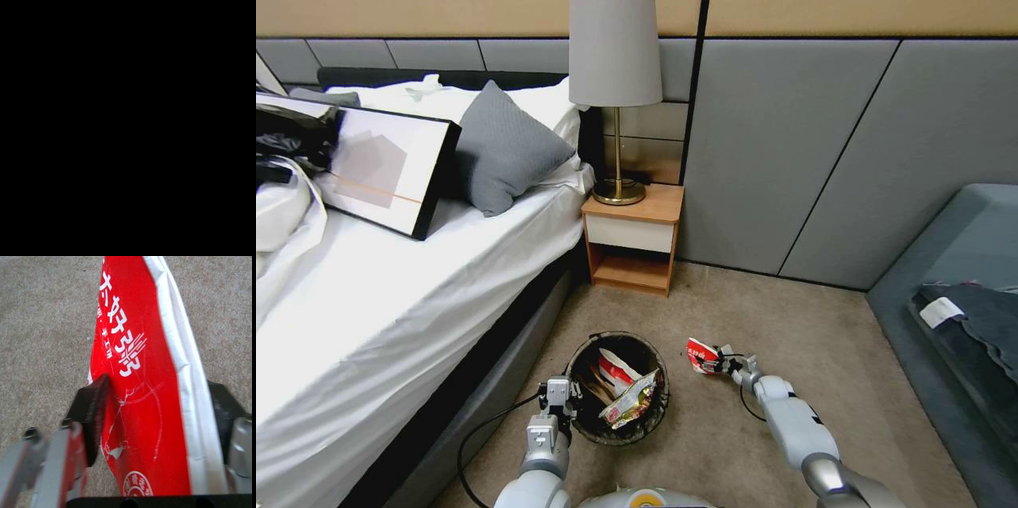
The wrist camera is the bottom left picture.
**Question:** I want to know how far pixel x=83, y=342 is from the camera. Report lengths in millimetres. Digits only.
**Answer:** 200

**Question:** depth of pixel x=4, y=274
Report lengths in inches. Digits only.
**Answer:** 10.8

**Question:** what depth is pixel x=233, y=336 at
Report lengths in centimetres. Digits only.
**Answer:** 17.4

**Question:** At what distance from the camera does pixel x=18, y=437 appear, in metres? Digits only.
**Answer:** 0.162

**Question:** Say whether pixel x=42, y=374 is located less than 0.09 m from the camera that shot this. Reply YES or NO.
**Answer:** NO

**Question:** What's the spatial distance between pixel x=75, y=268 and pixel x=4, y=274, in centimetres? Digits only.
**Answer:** 11.5

